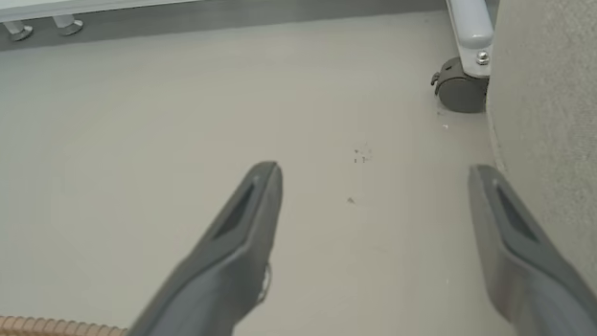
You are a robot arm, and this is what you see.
Operator: Give the depth of the surface at x=3, y=7 relative to the camera.
A: 458 mm
B: 1015 mm
C: 682 mm
D: 308 mm
Robot: C: 682 mm
Operator: Give the depth of the surface at x=566, y=310 relative to the camera.
A: 68 mm
B: 116 mm
C: 23 mm
D: 40 mm
Robot: A: 68 mm
Operator: Give the depth of the surface at x=244, y=107 relative to the camera.
A: 116 mm
B: 336 mm
C: 198 mm
D: 572 mm
Robot: D: 572 mm
Operator: Give the depth of the surface at x=312, y=192 relative to the camera.
A: 474 mm
B: 236 mm
Robot: A: 474 mm
Operator: Give the depth of the surface at x=51, y=217 relative to the camera.
A: 324 mm
B: 868 mm
C: 531 mm
D: 1420 mm
Robot: C: 531 mm
